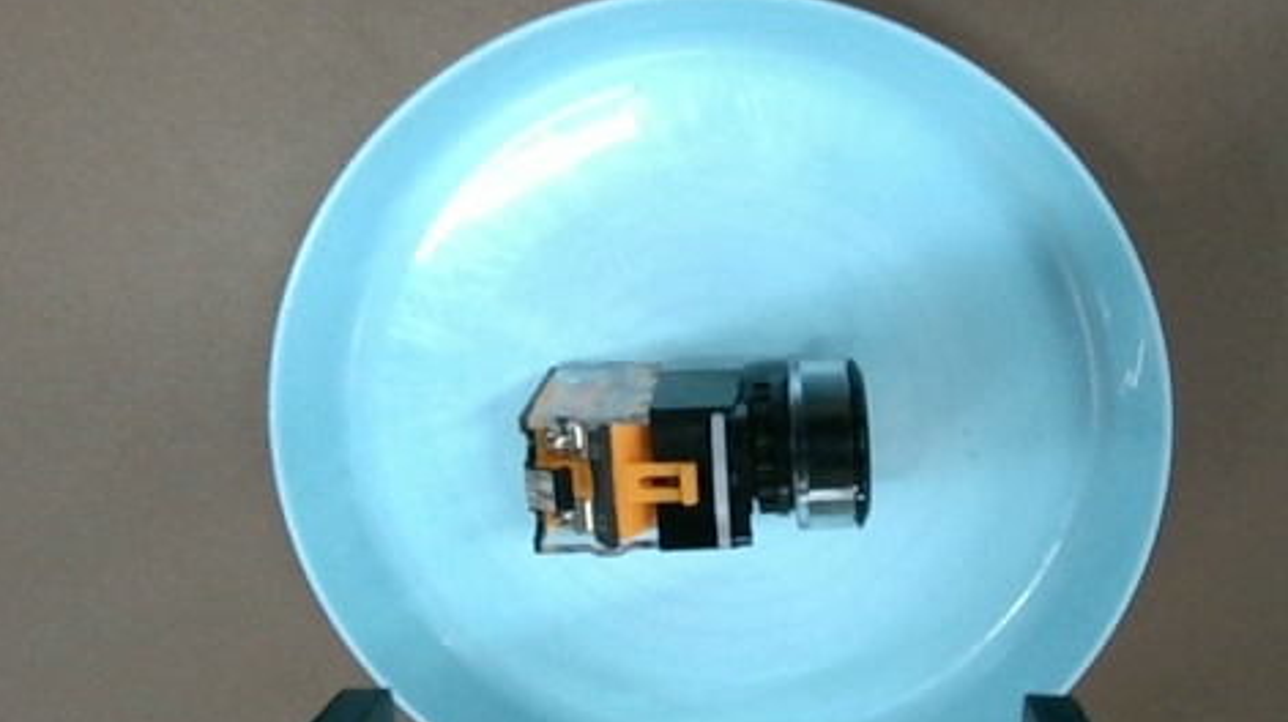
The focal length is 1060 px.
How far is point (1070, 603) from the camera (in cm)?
23.3
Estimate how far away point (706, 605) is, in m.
0.246
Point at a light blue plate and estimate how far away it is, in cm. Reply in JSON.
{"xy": [685, 173], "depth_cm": 21.7}
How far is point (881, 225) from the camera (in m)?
0.219
